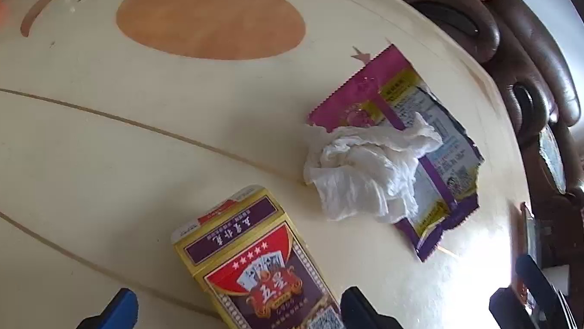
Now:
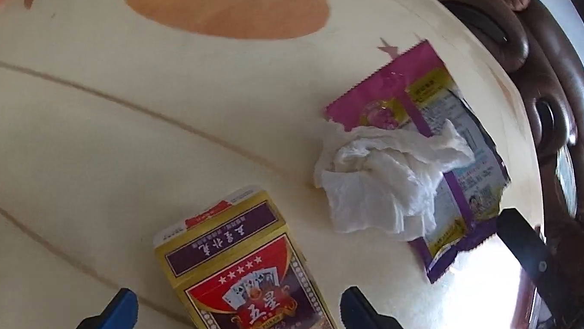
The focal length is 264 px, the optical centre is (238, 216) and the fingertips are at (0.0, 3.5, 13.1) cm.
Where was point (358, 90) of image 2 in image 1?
[336, 96]
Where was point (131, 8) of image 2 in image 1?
[127, 36]
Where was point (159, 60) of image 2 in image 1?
[157, 82]
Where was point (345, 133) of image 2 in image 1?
[328, 134]
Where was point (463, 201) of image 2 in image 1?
[441, 183]
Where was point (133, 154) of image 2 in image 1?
[141, 166]
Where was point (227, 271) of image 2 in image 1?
[239, 257]
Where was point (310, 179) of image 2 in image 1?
[301, 177]
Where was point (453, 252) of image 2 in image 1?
[439, 231]
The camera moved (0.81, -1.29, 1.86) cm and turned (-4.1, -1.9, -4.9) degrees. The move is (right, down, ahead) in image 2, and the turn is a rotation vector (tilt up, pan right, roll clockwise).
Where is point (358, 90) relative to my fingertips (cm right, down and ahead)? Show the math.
Match in image 1: (336, 96)
Lens distortion: too large to triangulate
Depth by eye ≈ 15.4 cm
Right of the camera ≈ 8.3 cm
Down from the camera ≈ -8.7 cm
From the fingertips = (right, down, depth) − fingertips = (8.3, -8.7, 15.4) − (0.0, 3.5, 13.1) = (8.3, -12.2, 2.3) cm
If I closed now, would that point be between the fingertips? no
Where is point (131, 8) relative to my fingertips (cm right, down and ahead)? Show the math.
Match in image 1: (127, 36)
Lens distortion: too large to triangulate
Depth by eye ≈ 15.8 cm
Right of the camera ≈ -9.1 cm
Down from the camera ≈ -17.6 cm
From the fingertips = (right, down, depth) − fingertips = (-9.1, -17.6, 15.8) − (0.0, 3.5, 13.1) = (-9.1, -21.1, 2.7) cm
If I closed now, would that point be between the fingertips? no
